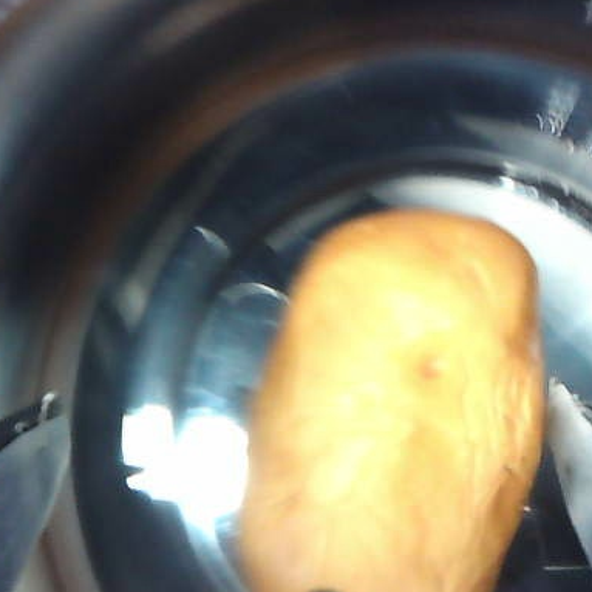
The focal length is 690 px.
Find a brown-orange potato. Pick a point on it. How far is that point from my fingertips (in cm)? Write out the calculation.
Where the fingertips would meet: pixel (313, 415), depth ~ 13.4 cm
Brown-orange potato: pixel (402, 407), depth ~ 11.1 cm
Ahead = object depth - fingertip depth = 11.1 - 13.4 = -2.3 cm
Right of the fingertips ~ 1.4 cm
Down from the fingertips ~ -0.6 cm
Straight-line distance = sqrt(ahead**2 + right**2 + down**2) = sqrt((-2.3)**2 + 1.4**2 + (-0.6)**2) = 2.8 cm
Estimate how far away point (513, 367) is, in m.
0.113
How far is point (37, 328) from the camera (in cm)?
16.5
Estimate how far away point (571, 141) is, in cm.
17.7
